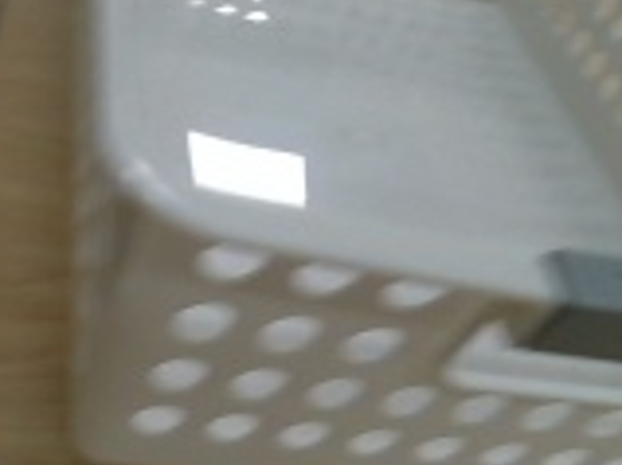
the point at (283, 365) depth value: 148 mm.
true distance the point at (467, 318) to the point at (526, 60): 275 mm.
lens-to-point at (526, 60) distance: 387 mm.
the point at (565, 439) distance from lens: 179 mm.
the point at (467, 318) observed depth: 133 mm.
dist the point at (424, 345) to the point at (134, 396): 51 mm.
